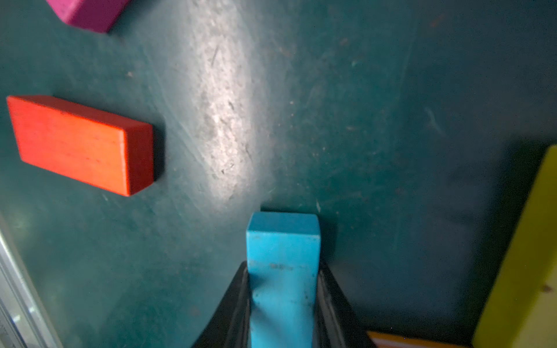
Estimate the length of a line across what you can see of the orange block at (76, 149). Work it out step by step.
Physical size ≈ 3.2 cm
Edge pixels: (69, 177), (89, 107)
Apparent size = sqrt((89 - 69)^2 + (177 - 107)^2) = 73 px
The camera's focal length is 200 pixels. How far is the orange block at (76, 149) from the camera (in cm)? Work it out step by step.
Depth = focal length * physical size / apparent size = 200 * 3.2 / 73 = 8.8 cm
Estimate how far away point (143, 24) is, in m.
0.080
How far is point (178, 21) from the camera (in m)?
0.077
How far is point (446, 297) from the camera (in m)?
0.090
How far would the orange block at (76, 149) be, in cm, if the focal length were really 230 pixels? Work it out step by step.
Depth = focal length * physical size / apparent size = 230 * 3.2 / 73 = 10.1 cm
